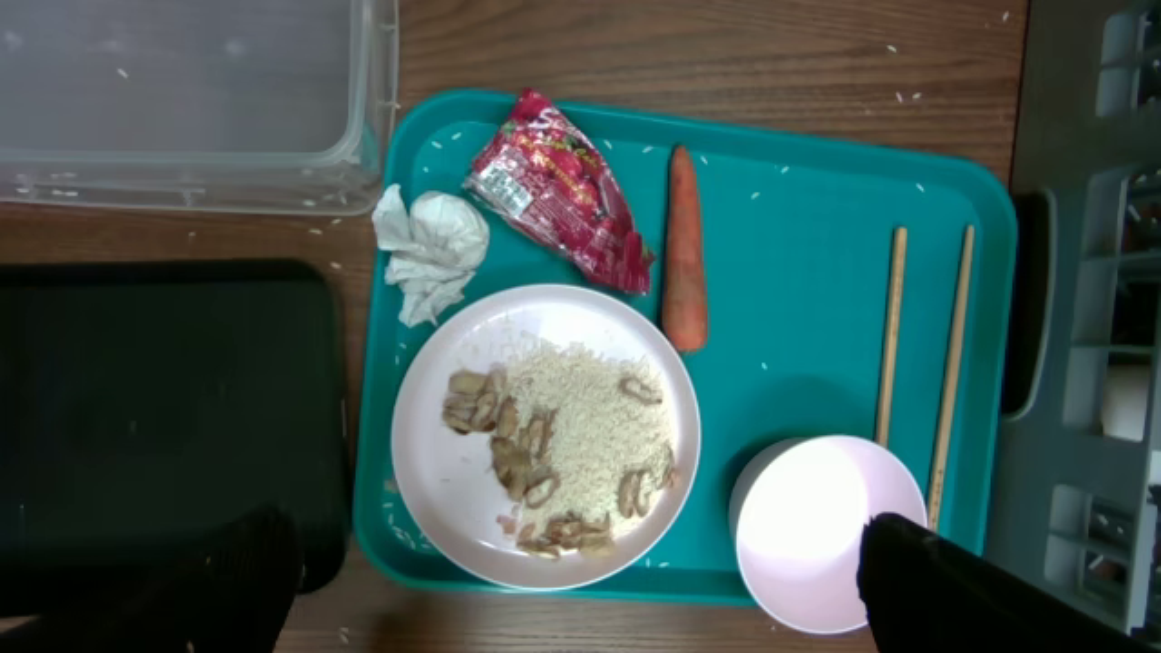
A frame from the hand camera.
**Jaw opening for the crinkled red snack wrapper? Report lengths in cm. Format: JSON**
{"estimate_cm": 6.1}

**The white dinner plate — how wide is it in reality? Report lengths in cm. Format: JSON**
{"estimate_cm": 18.7}

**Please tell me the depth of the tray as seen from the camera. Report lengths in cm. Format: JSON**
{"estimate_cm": 38.9}

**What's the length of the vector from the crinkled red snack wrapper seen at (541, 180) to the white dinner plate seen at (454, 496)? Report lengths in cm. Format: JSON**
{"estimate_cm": 20.0}

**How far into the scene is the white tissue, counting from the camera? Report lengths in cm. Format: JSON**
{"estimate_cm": 33.1}

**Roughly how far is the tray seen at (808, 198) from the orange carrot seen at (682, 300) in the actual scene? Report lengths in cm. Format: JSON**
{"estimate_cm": 11.8}

